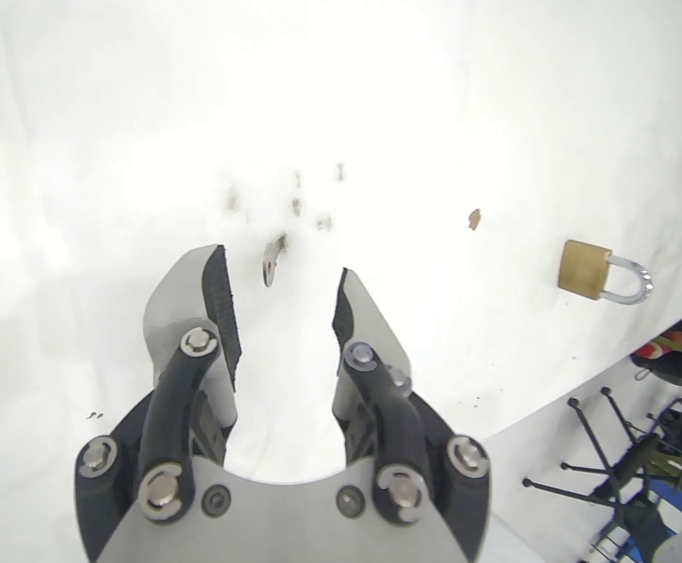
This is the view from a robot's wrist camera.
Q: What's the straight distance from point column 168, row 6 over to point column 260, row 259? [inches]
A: 4.2
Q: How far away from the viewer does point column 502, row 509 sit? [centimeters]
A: 229.2
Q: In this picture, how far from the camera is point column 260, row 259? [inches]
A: 6.1
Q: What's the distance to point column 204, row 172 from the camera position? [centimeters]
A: 12.8
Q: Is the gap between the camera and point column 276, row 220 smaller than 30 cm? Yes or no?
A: Yes.
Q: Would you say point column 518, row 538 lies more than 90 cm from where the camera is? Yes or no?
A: No.
